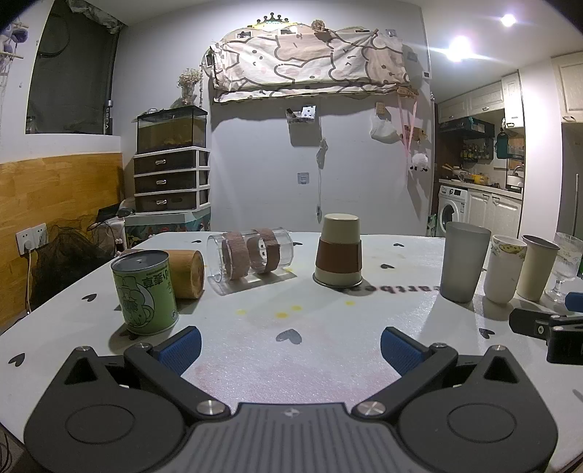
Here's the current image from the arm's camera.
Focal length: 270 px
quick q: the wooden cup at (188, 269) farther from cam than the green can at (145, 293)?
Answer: Yes
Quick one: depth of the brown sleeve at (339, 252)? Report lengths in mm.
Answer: I'd estimate 404 mm.
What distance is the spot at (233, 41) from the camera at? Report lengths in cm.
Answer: Estimated at 100.5 cm.
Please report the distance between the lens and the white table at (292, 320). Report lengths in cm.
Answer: The white table at (292, 320) sits about 32.7 cm away.
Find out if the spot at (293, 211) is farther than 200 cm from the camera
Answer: No
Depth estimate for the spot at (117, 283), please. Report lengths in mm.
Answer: The depth is 263 mm.
